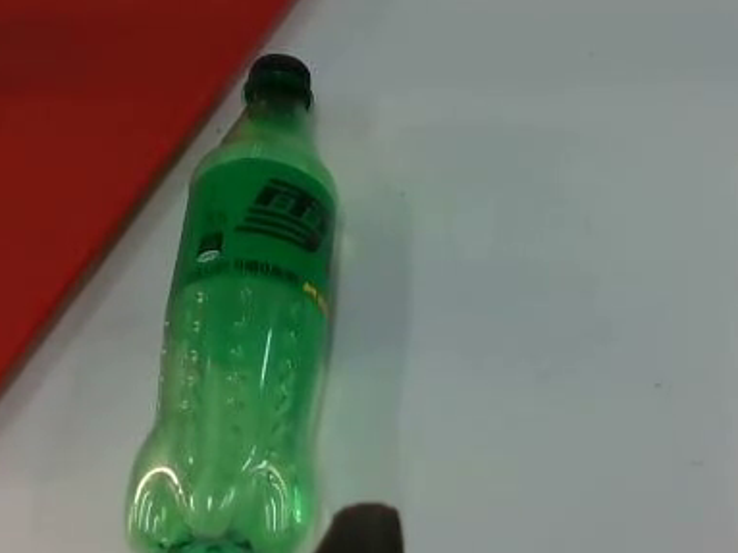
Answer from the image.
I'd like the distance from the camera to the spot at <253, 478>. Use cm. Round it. 41 centimetres or so.
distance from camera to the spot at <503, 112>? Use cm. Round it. 56 centimetres.
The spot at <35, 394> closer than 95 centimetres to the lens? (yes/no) Yes.
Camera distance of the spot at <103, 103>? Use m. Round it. 0.59 metres.
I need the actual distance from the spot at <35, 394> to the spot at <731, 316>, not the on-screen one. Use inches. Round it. 11 inches or so.
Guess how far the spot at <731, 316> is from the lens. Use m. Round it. It's roughly 0.47 metres from the lens.
